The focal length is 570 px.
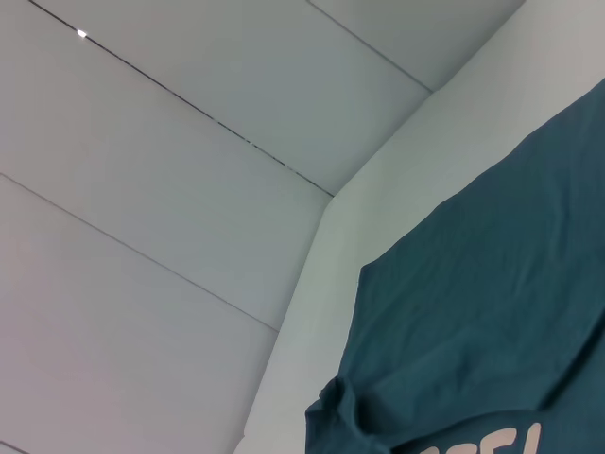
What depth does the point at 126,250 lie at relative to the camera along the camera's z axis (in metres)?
1.057

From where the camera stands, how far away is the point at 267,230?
122.4cm

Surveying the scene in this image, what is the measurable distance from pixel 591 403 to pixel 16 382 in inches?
31.80

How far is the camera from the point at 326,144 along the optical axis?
1253 mm

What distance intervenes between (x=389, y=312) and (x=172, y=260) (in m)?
0.530

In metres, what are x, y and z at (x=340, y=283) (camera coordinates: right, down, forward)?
(0.053, 0.088, 0.935)

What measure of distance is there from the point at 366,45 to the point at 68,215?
623 mm

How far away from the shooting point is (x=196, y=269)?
110.0cm

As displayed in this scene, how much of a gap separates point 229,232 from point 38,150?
0.386 meters

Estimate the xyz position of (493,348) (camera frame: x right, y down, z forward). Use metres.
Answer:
(0.153, 0.098, 0.475)

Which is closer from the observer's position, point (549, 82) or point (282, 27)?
point (549, 82)

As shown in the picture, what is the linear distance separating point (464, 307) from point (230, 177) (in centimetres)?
79.0

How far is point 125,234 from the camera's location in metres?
1.072

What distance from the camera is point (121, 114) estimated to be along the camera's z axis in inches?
47.32

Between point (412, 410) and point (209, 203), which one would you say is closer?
point (412, 410)

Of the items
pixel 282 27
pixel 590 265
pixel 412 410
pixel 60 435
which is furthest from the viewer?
pixel 282 27

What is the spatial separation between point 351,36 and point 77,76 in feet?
1.892

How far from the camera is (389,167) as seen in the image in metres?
1.058

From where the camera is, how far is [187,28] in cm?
115.3

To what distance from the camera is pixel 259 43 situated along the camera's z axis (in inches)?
44.30

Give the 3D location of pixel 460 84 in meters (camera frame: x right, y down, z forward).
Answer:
(0.253, -0.241, 0.958)

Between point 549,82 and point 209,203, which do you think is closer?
point 549,82

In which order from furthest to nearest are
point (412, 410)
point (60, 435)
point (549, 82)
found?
1. point (60, 435)
2. point (549, 82)
3. point (412, 410)
